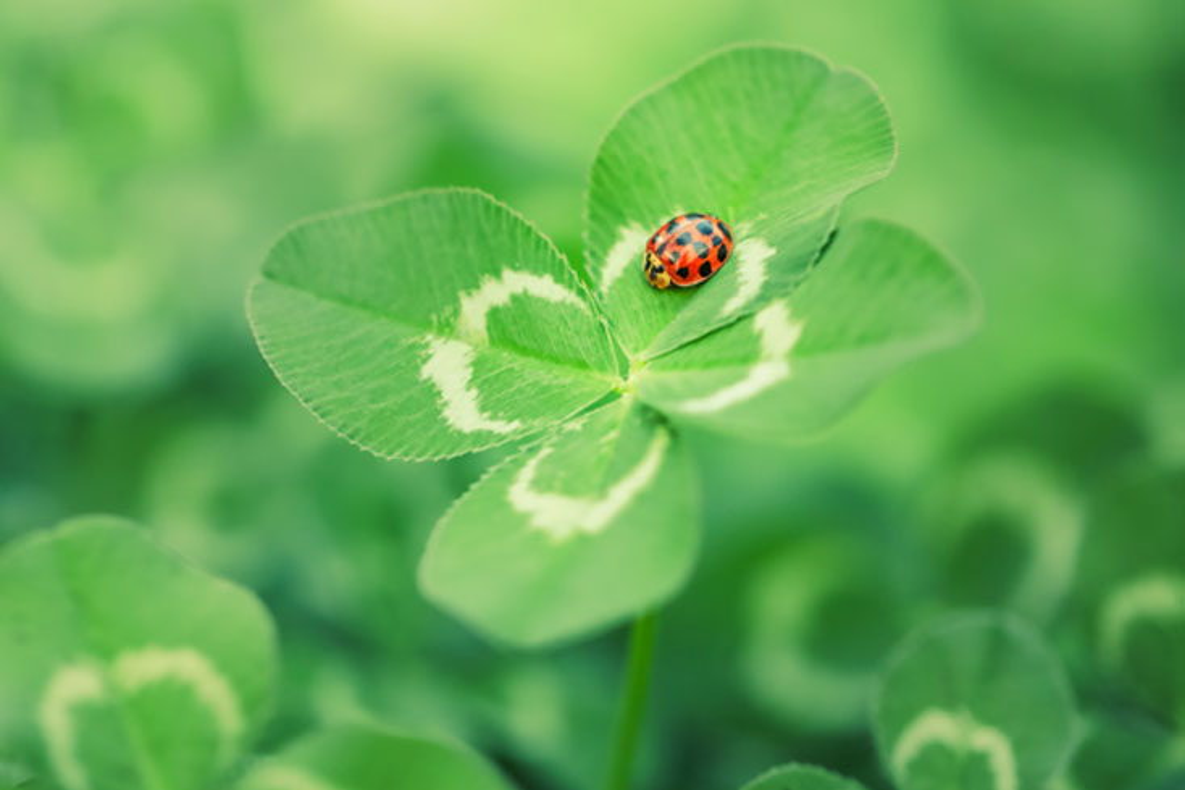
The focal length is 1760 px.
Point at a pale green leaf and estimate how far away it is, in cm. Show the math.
Pixel: (430, 325)
Edge pixels: (249, 296), (614, 354)
Size in the image = sqrt((614 - 249)**2 + (354 - 296)**2) = 370 px
Actual size ~ 2.4 cm
Distance = focal length * actual size / size in the image = 1760 * 2.4 / 370 = 11.4 cm
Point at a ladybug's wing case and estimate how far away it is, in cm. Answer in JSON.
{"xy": [691, 247], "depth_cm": 11.6}
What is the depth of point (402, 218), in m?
0.115
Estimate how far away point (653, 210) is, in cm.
12.1
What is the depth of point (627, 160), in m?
0.119
